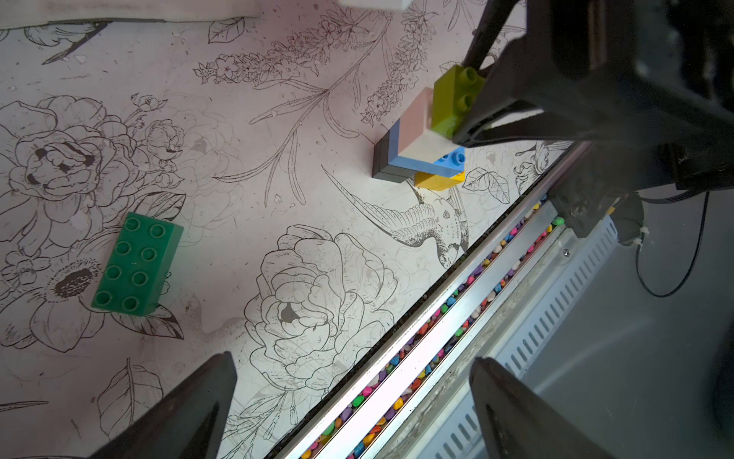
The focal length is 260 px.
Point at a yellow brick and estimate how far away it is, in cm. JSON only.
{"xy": [426, 180], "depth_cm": 25.2}
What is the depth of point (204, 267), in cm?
20.7
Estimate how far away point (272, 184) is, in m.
0.230
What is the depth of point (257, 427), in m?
0.204
